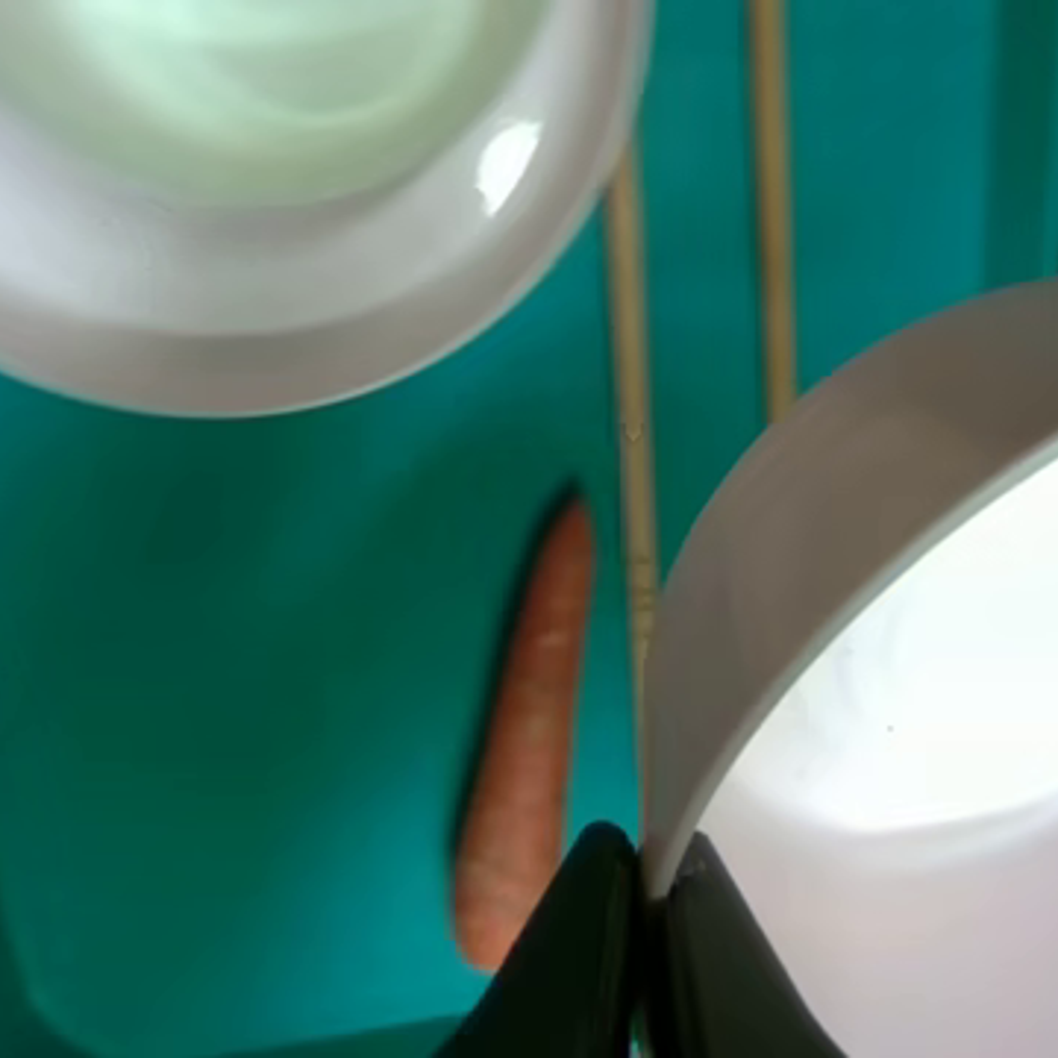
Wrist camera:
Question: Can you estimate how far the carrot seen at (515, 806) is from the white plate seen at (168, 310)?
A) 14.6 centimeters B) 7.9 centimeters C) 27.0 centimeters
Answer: A) 14.6 centimeters

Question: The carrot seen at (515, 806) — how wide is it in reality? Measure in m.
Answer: 0.022 meters

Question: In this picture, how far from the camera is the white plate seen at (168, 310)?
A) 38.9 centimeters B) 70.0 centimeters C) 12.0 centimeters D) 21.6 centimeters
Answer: D) 21.6 centimeters

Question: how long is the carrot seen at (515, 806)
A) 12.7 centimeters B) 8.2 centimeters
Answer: A) 12.7 centimeters

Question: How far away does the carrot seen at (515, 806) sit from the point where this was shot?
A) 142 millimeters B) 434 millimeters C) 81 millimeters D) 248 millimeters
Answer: D) 248 millimeters

